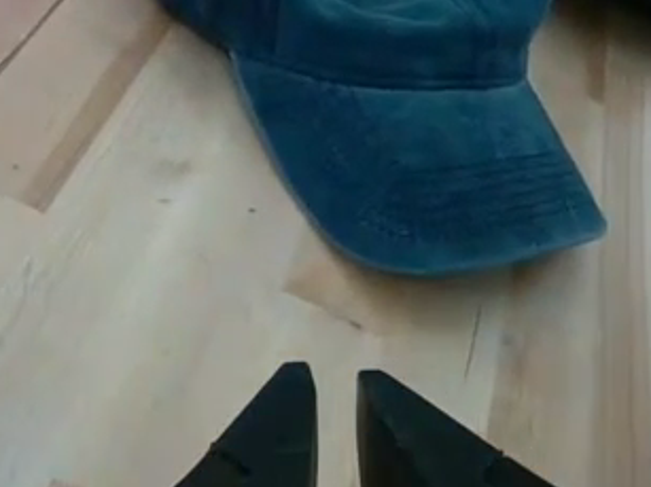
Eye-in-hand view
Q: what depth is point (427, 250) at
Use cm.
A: 25.8 cm
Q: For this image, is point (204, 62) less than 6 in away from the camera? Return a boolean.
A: False
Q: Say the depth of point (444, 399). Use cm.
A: 25.3 cm
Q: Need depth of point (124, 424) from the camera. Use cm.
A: 20.4 cm
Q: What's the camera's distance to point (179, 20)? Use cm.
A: 30.5 cm
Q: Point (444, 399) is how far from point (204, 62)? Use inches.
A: 6.8 in
